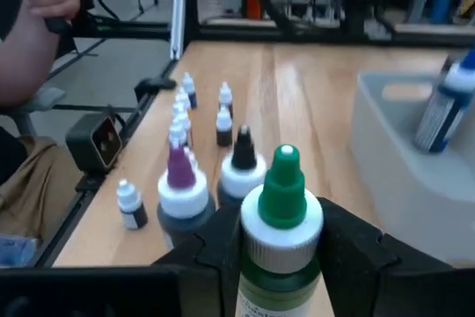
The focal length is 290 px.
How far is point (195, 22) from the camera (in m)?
0.62
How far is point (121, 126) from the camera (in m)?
0.37
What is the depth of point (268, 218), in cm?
8.8
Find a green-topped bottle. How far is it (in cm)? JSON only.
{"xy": [280, 224], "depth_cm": 8.8}
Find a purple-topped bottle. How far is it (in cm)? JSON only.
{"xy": [181, 180], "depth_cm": 15.2}
